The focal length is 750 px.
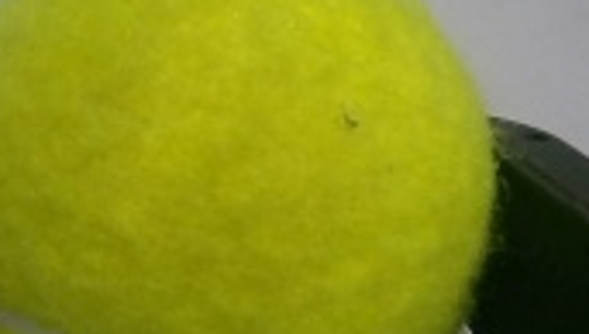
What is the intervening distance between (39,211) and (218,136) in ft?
0.063

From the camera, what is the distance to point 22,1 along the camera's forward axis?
0.078 meters

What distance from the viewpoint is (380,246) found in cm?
7.4

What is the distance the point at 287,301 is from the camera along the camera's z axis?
7.0 centimetres

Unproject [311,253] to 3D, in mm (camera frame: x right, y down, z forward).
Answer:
(1, 8, 71)

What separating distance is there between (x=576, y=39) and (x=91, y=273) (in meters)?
0.126

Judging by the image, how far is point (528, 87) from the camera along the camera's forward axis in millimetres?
158

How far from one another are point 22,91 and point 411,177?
4.0 centimetres

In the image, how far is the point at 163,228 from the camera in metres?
0.068

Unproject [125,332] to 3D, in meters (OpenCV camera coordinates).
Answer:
(-0.016, 0.016, 0.070)

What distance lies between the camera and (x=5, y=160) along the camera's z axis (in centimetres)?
7.2

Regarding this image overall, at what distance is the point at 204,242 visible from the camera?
0.226 feet

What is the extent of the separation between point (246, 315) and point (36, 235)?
0.022m

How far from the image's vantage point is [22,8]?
7.7cm

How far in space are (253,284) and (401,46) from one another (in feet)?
0.095

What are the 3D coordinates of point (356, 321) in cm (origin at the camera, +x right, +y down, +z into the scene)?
(0.6, 1.5, 7.3)

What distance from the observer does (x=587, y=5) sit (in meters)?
0.167

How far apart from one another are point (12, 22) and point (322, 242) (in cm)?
4.0
